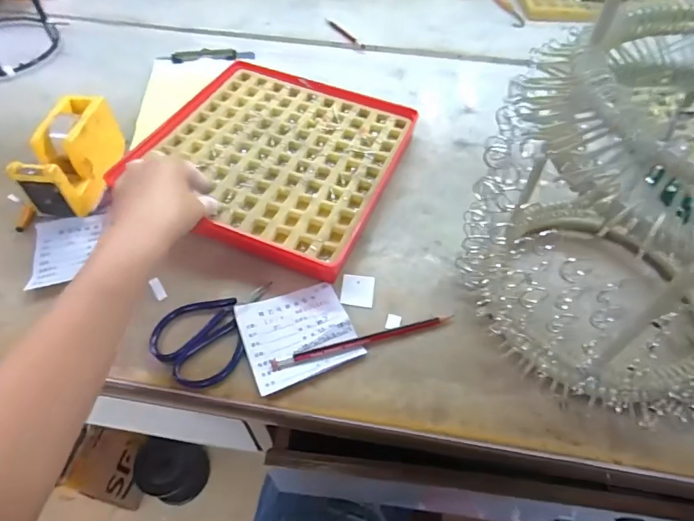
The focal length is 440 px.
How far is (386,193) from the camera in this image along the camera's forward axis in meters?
0.51

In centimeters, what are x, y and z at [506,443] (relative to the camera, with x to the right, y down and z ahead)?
(12.7, 14.6, 35.1)

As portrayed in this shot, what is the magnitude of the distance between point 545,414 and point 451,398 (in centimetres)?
7.7

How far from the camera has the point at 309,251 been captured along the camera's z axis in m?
0.43

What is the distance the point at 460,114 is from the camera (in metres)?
0.59

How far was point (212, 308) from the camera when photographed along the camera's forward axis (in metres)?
0.41

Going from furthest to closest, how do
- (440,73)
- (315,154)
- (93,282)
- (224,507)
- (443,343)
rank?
1. (224,507)
2. (440,73)
3. (315,154)
4. (443,343)
5. (93,282)

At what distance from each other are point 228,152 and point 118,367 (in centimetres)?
26.2

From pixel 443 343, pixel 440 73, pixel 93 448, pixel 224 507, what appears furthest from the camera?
pixel 224 507

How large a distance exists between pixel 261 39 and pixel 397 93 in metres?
0.26

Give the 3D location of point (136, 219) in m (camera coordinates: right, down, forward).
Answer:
(-0.164, -0.032, 0.343)

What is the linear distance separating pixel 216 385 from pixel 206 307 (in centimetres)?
7.5

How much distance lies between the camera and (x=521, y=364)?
377 mm

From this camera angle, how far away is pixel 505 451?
1.153 feet

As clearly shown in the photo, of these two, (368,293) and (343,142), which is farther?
(343,142)

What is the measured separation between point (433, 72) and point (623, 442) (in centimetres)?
52.0

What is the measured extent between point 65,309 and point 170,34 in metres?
0.60

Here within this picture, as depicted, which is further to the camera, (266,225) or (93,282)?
(266,225)

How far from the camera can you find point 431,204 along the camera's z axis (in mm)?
504

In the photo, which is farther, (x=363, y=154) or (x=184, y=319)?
(x=363, y=154)

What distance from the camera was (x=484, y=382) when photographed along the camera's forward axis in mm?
377

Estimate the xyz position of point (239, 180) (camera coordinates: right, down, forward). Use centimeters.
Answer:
(-11.9, -8.9, 48.8)

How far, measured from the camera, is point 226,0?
78.2 cm
